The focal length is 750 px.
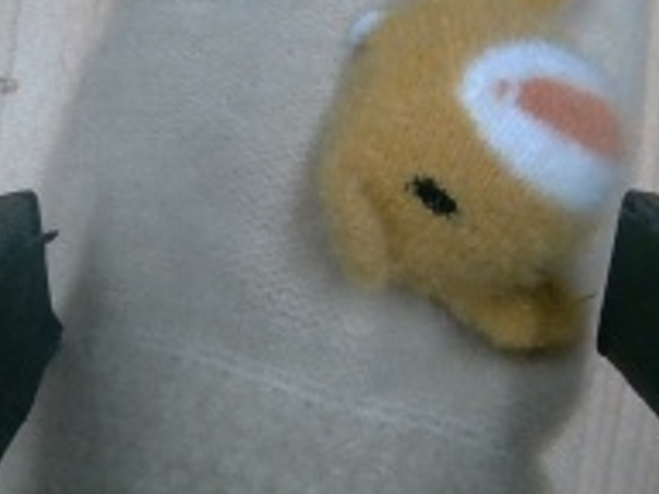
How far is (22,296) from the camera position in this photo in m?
0.088

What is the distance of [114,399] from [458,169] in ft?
0.160

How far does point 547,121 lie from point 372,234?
0.023m

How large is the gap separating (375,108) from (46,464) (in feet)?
0.197

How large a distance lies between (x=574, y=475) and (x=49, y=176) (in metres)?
0.109

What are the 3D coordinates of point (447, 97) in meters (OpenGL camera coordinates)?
(0.013, 0.017, -0.086)

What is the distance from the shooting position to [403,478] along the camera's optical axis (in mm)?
93

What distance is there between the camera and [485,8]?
0.305ft

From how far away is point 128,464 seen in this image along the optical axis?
8.6 centimetres

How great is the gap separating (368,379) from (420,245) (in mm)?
19

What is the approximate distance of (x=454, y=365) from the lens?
0.314 feet

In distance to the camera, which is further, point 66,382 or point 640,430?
point 640,430

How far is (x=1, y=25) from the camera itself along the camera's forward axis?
5.59 inches

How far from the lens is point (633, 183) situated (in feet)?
0.480

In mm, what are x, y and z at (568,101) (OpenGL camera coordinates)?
(27, 17, -87)

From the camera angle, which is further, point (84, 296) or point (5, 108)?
point (5, 108)

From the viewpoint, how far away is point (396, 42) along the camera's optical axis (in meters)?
0.091

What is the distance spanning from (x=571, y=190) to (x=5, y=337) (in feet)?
0.218

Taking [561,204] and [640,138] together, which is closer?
[561,204]

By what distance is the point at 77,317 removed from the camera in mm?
96

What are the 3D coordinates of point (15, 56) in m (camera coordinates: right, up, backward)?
(-0.061, 0.037, -0.141)
